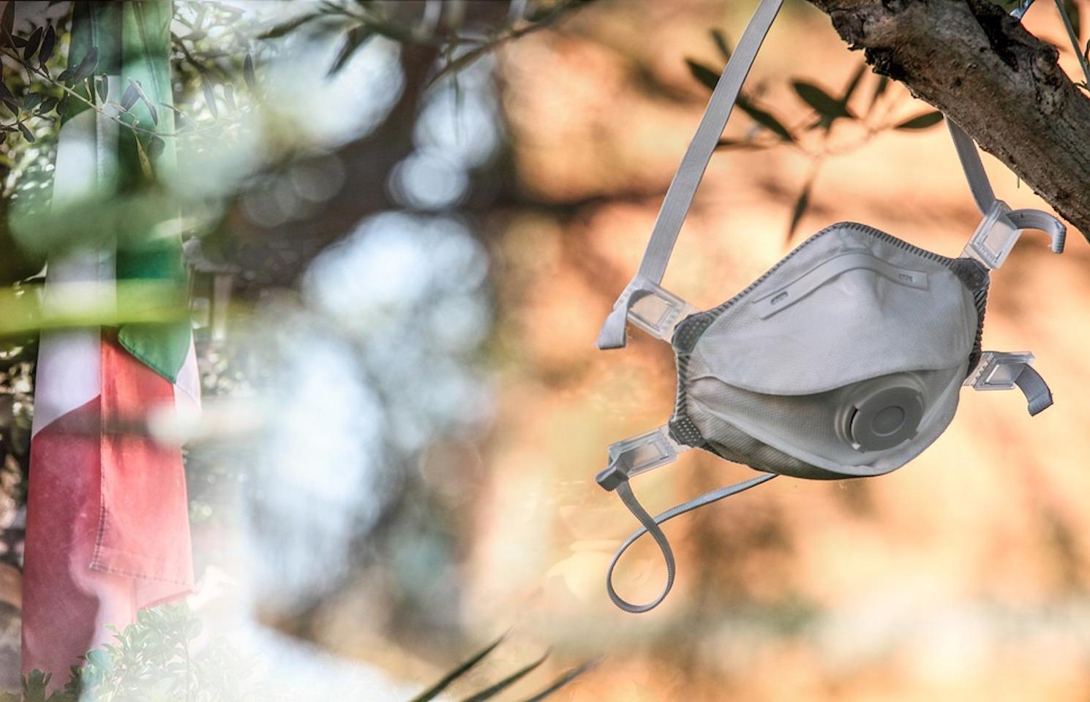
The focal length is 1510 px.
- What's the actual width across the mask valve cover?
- The mask valve cover: about 3.5 cm.
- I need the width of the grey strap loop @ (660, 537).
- 4.2 cm
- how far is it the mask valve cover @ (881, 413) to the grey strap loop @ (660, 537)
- They're about 10.4 cm apart.
